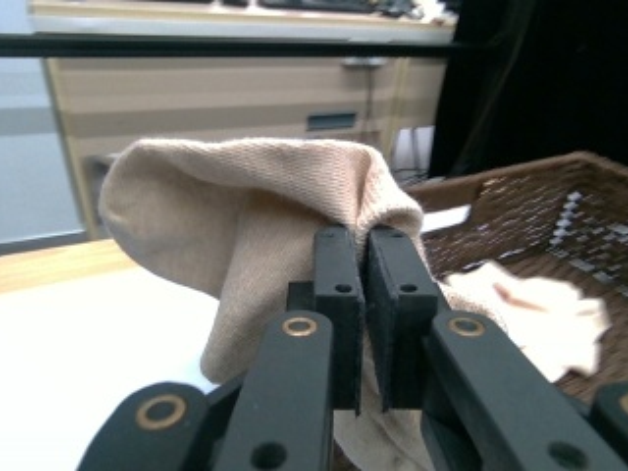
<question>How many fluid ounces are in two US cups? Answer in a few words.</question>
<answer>16 fluid ounces</answer>
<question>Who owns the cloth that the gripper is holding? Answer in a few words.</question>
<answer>Can't tell from the photo</answer>
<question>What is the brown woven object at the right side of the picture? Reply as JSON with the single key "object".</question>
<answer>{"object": "basket"}</answer>
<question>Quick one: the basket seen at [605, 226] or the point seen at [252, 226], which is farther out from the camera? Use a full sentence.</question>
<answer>Ranking the point seen at [252, 226] and the basket seen at [605, 226] by depth, the farther comes out as the basket.</answer>
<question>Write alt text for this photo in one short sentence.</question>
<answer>A black gripper pinches a piece of beige fabric beside a white surface.</answer>
